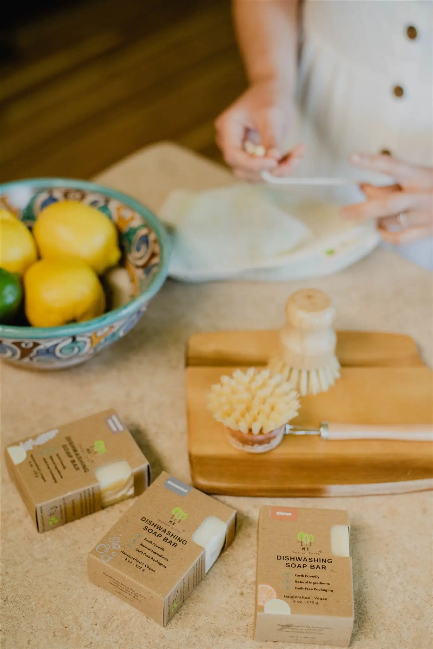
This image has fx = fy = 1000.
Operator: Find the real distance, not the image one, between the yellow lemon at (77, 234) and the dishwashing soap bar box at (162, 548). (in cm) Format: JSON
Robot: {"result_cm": 32.5}
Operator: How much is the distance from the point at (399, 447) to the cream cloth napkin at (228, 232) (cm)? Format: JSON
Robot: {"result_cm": 33.9}
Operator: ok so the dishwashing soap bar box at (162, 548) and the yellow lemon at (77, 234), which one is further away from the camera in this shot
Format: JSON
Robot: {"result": "yellow lemon"}
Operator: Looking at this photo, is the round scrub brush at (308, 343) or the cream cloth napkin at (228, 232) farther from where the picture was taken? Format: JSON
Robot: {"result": "cream cloth napkin"}
